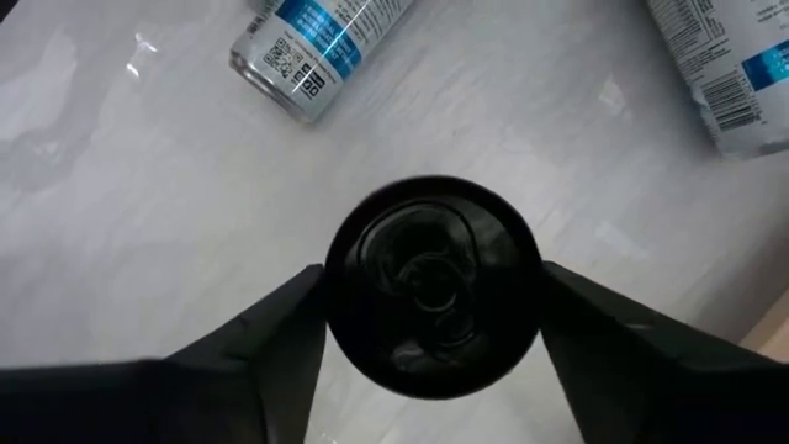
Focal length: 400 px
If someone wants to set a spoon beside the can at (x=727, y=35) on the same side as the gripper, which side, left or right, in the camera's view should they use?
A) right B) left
B
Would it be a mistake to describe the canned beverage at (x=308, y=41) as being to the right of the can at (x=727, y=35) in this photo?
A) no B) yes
B
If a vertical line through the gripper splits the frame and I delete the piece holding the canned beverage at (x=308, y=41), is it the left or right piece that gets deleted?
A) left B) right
A
